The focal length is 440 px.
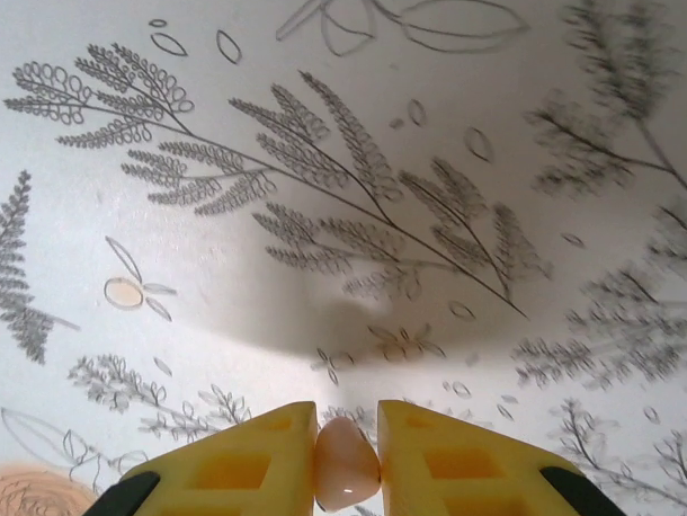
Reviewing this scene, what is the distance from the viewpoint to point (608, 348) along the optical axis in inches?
4.04

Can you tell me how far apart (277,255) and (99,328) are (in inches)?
1.87

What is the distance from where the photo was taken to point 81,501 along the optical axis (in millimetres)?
133

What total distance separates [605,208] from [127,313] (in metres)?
0.105

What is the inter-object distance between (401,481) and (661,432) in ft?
0.305

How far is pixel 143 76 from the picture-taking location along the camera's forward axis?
0.252 feet

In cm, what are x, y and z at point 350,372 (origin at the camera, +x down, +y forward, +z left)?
(2.8, 10.7, -0.2)

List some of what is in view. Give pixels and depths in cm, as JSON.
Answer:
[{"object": "pink earbud", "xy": [346, 465], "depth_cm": 8.5}]

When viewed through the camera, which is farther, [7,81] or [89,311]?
[89,311]

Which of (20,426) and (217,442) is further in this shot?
(20,426)

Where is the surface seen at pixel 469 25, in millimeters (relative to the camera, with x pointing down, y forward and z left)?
(-39, 72, -21)

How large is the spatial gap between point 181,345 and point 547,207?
86 mm

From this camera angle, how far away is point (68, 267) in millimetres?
95

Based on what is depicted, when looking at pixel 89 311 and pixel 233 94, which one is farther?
pixel 89 311

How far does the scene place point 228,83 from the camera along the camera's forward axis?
0.253 feet

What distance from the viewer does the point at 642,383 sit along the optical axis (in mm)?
107

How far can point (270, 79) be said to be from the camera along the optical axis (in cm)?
7.7

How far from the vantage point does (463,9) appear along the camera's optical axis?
0.234 ft
